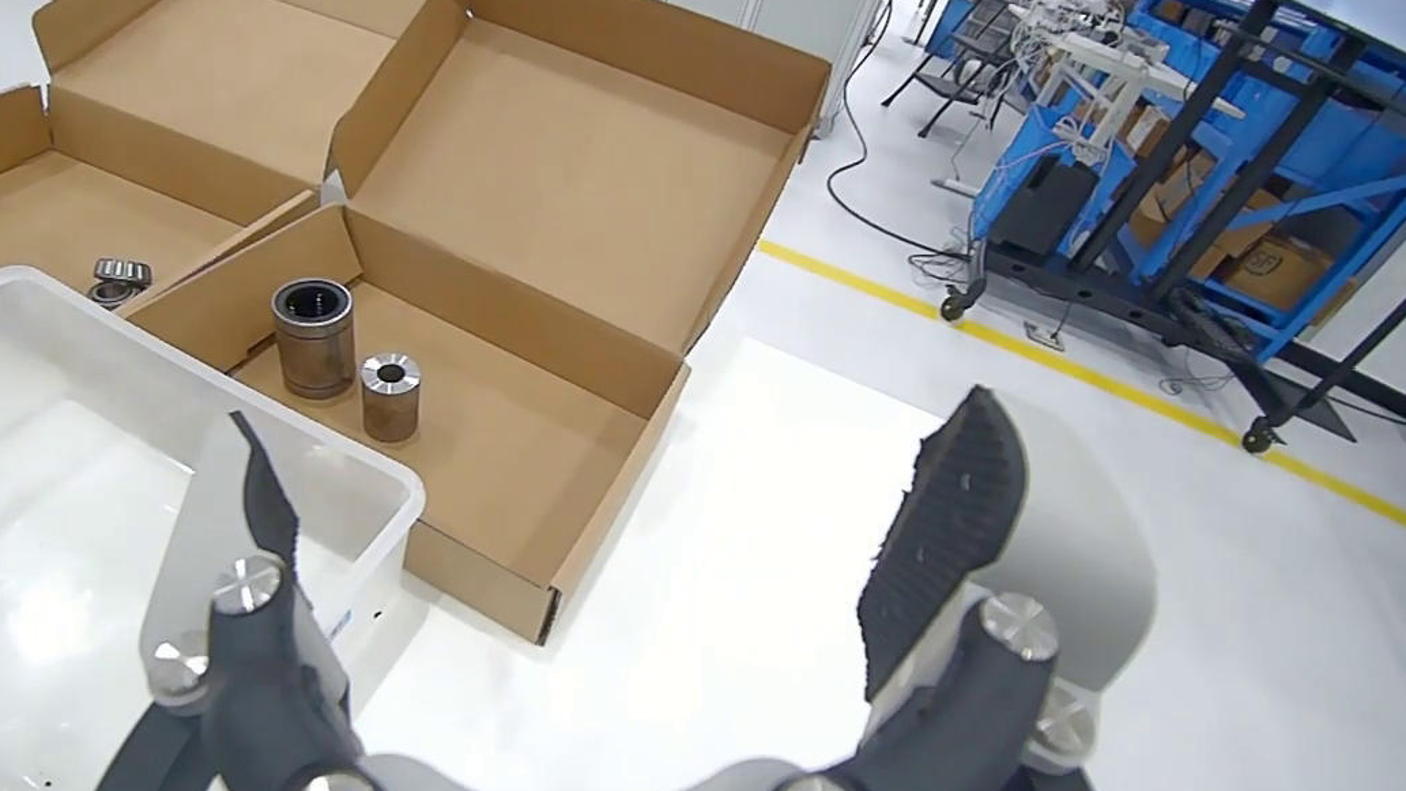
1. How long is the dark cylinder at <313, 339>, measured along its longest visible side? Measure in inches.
~3.3 in.
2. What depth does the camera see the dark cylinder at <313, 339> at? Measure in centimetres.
~42.4 cm.
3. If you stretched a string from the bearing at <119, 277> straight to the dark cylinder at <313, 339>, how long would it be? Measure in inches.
~7.2 in.
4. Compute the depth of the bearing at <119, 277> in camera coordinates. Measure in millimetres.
~473 mm.
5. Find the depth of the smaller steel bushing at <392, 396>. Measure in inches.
~16.5 in.
